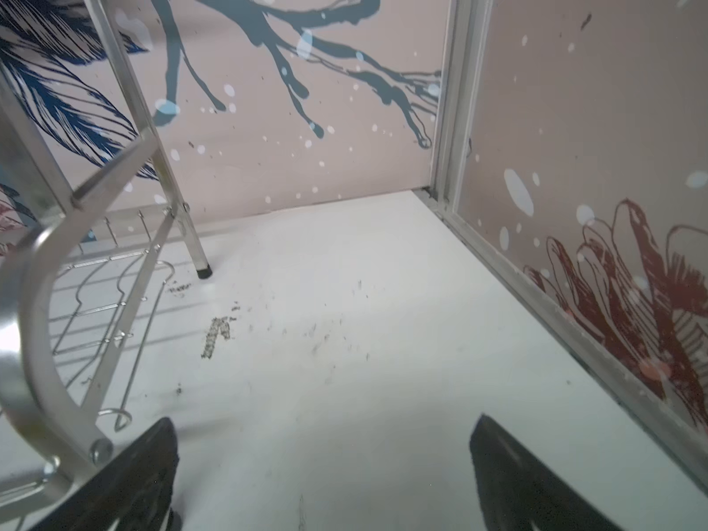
Question: From the wrist cam's point of view, where is the dish rack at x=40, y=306 relative to the gripper's aim, horizontally and vertically (inches)? Roughly is fine. Format: JSON Use signs: + is left and down.
Answer: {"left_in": 4, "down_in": -1}

Question: Quick one: depth of the dish rack (inches)? Roughly is fine. Format: JSON
Answer: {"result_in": 4}

